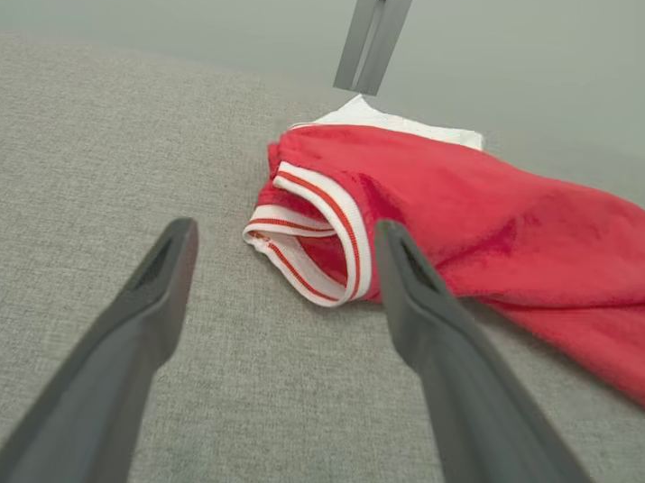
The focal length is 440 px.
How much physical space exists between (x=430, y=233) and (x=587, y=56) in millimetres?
721

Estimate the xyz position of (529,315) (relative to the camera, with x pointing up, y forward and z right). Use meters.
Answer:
(-0.037, 0.238, 0.104)

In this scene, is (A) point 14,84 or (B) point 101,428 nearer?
(B) point 101,428

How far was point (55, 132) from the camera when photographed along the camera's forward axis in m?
0.252

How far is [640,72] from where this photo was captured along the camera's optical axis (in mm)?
770

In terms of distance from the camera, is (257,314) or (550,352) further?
(550,352)

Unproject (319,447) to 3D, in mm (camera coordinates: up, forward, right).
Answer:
(-77, 171, -1)

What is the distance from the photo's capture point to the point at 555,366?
0.752 feet

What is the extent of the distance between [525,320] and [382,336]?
0.262 feet

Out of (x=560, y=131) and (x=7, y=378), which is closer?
(x=7, y=378)

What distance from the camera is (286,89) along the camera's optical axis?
38.7 cm

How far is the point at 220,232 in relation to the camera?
0.228m

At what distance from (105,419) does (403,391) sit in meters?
0.154

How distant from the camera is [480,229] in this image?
22.1cm

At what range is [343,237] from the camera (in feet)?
0.629

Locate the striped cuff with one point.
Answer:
(318,229)

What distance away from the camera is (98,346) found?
0.224 feet

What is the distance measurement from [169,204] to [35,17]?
0.636 m
